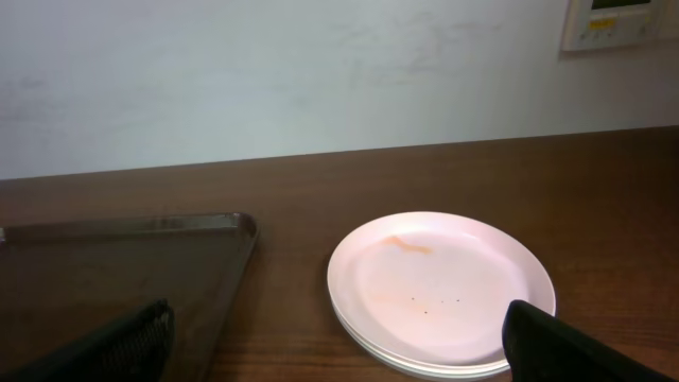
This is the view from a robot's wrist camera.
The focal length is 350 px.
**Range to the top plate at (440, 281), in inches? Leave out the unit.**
12.4

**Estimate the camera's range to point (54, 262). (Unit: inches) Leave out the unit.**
16.4

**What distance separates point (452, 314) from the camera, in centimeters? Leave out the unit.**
28.1

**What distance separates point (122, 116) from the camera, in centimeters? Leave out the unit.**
60.8

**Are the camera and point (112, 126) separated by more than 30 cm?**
Yes

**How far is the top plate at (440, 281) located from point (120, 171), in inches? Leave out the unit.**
24.5

